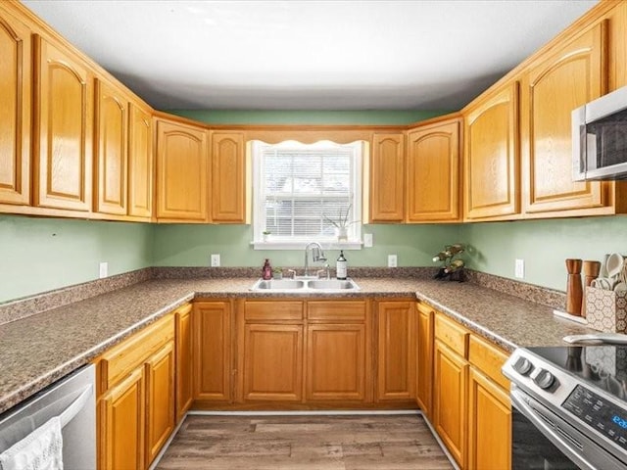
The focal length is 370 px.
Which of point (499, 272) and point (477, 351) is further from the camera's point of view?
point (499, 272)

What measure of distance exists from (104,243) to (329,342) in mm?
1709

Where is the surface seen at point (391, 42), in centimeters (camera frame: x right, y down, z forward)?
(46, -113, 216)

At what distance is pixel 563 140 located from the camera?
161cm

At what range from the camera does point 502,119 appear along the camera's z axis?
2.13 m

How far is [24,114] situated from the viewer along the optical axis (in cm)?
142

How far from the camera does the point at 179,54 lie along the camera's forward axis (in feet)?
7.56

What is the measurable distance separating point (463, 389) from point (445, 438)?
46cm

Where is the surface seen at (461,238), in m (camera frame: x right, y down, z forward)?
(1.32, 0.03, 3.27)

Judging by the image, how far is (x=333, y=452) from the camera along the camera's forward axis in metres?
2.19

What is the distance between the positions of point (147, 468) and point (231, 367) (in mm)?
820

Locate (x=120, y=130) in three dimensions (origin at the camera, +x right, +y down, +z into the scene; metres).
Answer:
(-1.16, -0.62, 2.20)

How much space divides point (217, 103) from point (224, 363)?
6.86 feet

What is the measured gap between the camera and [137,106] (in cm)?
243

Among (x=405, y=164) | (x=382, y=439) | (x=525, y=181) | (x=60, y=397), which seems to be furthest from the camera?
(x=405, y=164)

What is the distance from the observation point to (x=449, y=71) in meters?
2.55

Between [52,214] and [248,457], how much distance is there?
1.68 metres

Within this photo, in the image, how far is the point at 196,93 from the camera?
2904mm

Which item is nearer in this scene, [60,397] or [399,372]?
[60,397]

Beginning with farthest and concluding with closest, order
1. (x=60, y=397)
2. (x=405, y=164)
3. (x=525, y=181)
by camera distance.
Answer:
1. (x=405, y=164)
2. (x=525, y=181)
3. (x=60, y=397)

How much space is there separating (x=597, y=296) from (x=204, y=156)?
264cm

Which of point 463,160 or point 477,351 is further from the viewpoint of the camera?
point 463,160

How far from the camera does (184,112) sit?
326 centimetres
